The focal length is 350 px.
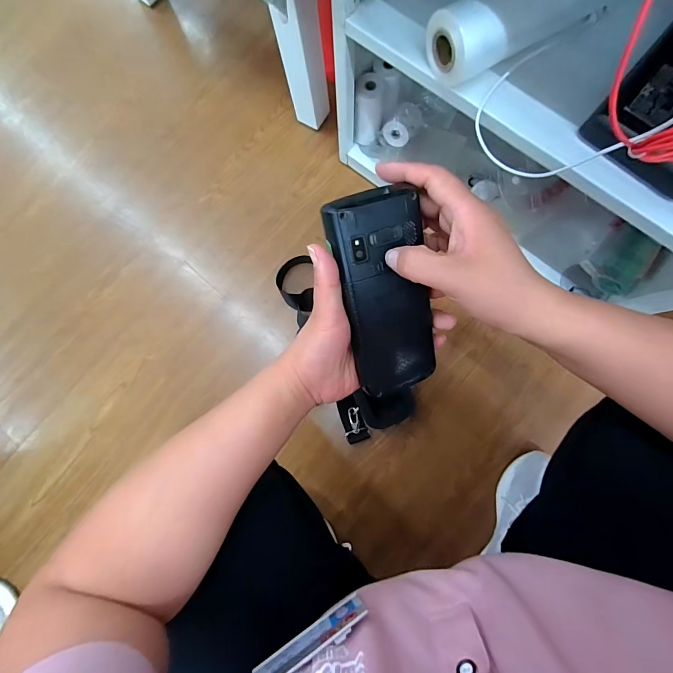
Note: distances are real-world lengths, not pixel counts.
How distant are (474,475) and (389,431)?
158 millimetres

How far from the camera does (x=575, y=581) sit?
0.725ft

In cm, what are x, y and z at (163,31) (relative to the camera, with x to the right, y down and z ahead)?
(-38.7, -68.3, 74.6)

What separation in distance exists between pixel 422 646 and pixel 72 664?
7.49 inches

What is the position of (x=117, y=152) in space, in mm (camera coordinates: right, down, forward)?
(-454, -382, 704)

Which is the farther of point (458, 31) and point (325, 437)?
point (325, 437)

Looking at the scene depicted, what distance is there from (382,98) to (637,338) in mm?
525

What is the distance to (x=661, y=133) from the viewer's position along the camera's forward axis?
259 millimetres

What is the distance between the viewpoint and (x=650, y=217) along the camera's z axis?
0.361m

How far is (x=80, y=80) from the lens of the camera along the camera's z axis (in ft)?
2.384

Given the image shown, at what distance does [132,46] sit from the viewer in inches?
28.98

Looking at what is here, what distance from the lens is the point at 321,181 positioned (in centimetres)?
68.8

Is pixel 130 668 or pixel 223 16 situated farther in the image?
pixel 223 16

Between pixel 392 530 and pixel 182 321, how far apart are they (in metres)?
0.537

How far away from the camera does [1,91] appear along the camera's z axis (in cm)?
71.6

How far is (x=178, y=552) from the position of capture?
0.791 feet

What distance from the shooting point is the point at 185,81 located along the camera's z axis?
28.75 inches

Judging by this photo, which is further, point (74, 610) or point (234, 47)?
point (234, 47)

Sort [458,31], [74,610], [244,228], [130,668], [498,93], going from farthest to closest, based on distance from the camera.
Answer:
[244,228] > [498,93] > [458,31] > [74,610] > [130,668]

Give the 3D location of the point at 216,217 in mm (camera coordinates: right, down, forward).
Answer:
(-239, -238, 687)

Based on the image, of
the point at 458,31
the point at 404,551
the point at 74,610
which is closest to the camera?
the point at 74,610

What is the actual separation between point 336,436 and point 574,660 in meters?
0.462

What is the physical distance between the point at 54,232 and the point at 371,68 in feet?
2.302
